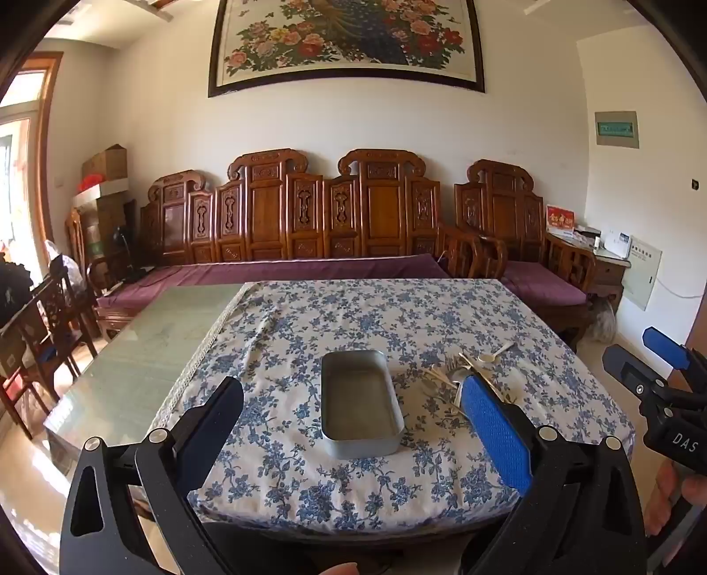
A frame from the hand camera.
measured depth of the spot at pixel (x=245, y=189): 1.5 meters
the spot at pixel (x=314, y=147) depth value: 1.5 meters
measured depth of the spot at pixel (x=184, y=200): 1.5 meters
the spot at pixel (x=156, y=270) z distance from camera: 1.5 meters
